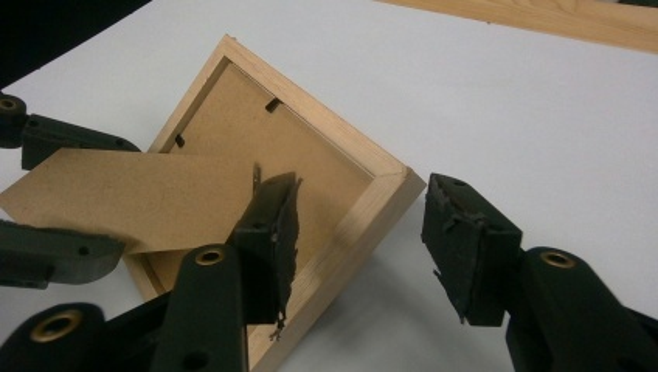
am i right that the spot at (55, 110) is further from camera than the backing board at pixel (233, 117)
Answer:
yes
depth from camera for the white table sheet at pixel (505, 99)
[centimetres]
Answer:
22.4 cm
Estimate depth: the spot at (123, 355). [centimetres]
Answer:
5.7 cm
